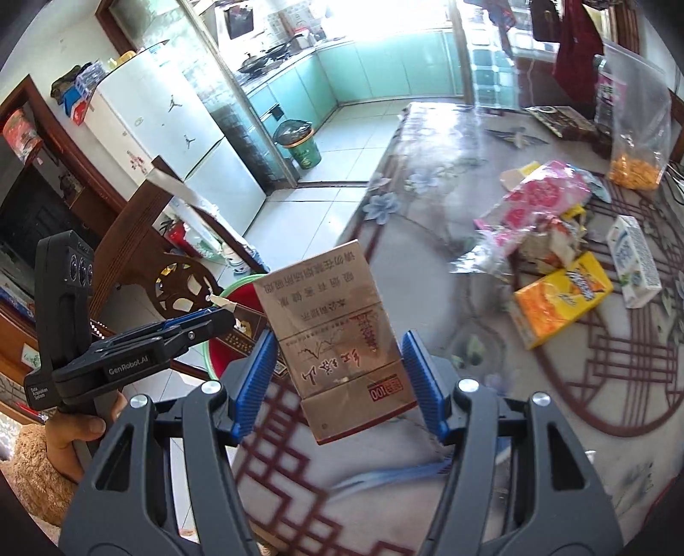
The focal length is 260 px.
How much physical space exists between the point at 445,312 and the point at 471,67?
1038 millimetres

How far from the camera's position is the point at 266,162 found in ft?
5.775

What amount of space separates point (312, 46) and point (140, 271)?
281.8 cm

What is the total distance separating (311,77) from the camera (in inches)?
80.73

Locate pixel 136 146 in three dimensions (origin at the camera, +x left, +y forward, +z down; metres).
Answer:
(1.122, 0.998, -0.671)

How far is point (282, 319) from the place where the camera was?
11.7cm

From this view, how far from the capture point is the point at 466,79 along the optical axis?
30.46 inches

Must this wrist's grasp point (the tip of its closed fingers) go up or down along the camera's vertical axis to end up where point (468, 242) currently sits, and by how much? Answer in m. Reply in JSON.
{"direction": "up", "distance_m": 0.070}

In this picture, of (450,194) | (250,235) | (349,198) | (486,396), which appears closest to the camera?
(486,396)

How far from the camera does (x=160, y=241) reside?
1.698 meters

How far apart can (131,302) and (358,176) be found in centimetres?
233.6

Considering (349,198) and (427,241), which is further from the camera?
(349,198)

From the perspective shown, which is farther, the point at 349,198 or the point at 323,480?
the point at 349,198

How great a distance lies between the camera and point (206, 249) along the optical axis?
1.666m

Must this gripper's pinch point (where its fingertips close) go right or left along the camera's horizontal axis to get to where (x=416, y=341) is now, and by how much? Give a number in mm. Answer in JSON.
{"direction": "right", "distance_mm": 31}

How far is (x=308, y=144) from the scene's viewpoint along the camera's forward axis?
1.811 metres

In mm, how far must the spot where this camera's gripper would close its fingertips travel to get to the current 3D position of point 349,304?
22

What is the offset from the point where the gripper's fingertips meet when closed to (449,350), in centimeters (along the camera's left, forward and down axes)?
(-11.4, 12.4, 5.0)

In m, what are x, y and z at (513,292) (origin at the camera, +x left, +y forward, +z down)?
(-0.200, 0.257, 0.028)

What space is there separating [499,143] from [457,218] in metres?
0.227

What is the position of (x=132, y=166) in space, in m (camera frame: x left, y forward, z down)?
(1.339, 1.200, -0.654)

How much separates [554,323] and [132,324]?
2.602m

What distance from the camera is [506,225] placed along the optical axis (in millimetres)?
282

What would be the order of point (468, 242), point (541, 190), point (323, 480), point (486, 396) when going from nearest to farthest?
point (486, 396) < point (323, 480) < point (541, 190) < point (468, 242)

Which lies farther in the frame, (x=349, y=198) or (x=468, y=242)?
(x=349, y=198)

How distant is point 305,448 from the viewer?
0.793 ft

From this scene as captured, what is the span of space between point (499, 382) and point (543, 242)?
6.19 inches
